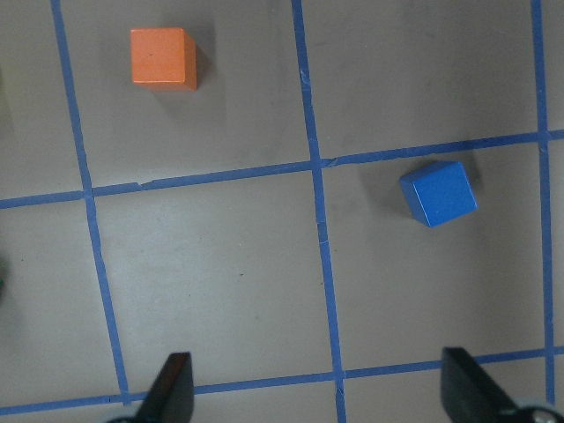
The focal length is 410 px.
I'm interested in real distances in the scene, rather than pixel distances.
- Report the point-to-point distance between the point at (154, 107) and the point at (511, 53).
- The real-world distance between the point at (154, 107) and the point at (511, 53) is approximately 36.9 centimeters.
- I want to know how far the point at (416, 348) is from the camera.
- Looking through the camera, the point at (416, 348) is about 45.8 centimeters away.
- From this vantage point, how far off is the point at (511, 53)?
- The camera sees the point at (511, 53) at a depth of 41.4 centimeters.
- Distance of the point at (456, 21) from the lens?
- The depth at the point at (456, 21) is 41.0 centimeters.
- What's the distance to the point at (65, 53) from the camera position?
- The point at (65, 53) is at a depth of 42.0 centimeters.
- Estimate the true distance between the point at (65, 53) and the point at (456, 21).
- The 3D distance between the point at (65, 53) and the point at (456, 21) comes to 39.9 centimeters.
